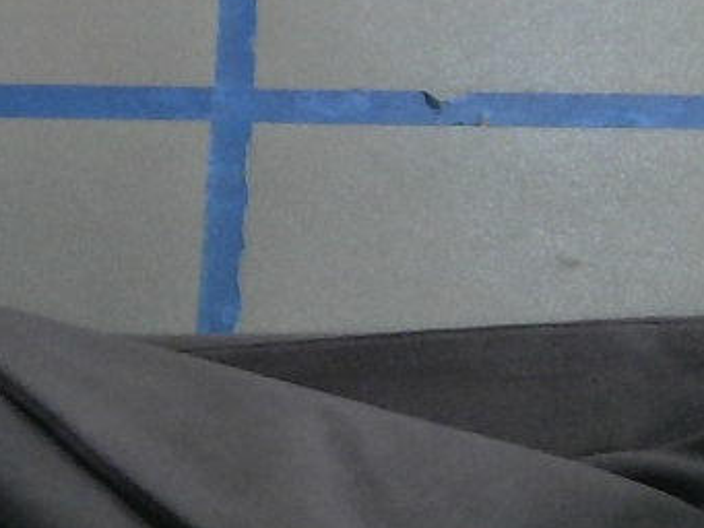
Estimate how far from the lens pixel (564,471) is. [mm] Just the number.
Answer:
196
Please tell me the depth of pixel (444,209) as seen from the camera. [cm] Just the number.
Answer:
23
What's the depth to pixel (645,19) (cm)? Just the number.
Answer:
26
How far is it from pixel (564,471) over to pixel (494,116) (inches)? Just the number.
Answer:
4
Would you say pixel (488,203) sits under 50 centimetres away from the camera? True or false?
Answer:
true
